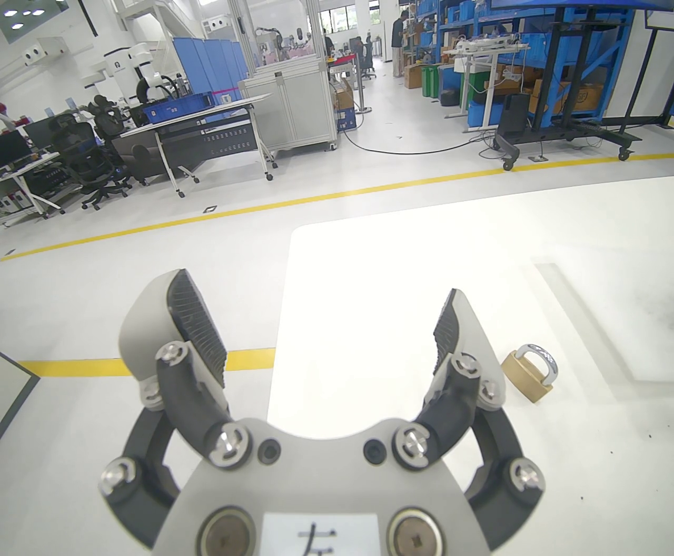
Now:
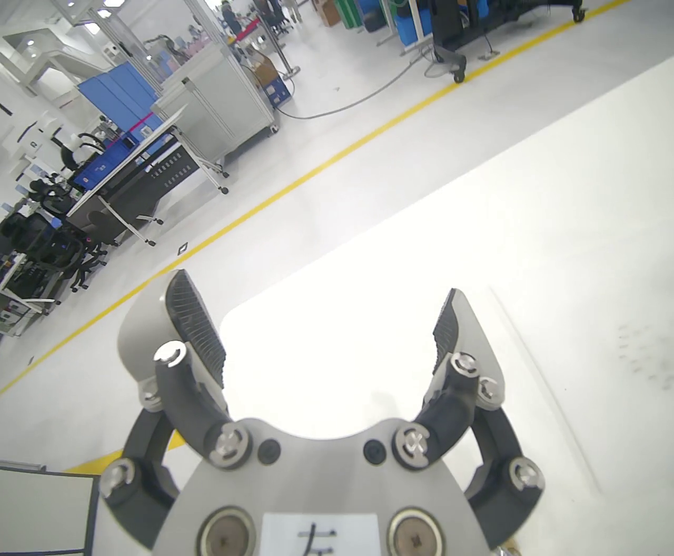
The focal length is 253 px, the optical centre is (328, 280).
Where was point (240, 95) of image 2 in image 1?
[318, 106]
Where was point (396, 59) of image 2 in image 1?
[458, 133]
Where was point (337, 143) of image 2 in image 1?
[386, 177]
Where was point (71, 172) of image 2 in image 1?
[139, 104]
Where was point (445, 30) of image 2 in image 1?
[509, 125]
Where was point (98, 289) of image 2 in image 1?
[108, 215]
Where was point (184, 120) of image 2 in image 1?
[262, 104]
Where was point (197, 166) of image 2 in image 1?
[255, 146]
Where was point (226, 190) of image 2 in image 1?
[271, 178]
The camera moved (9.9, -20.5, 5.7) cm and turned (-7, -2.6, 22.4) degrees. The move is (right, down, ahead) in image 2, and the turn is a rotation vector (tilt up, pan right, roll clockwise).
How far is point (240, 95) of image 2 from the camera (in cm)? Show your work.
Same point in image 1: (318, 106)
Lens distortion: too large to triangulate
Estimated depth ≈ 236.0 cm
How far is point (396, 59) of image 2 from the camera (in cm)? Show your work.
Same point in image 1: (458, 133)
Lens distortion: too large to triangulate
Estimated depth ≈ 221.7 cm
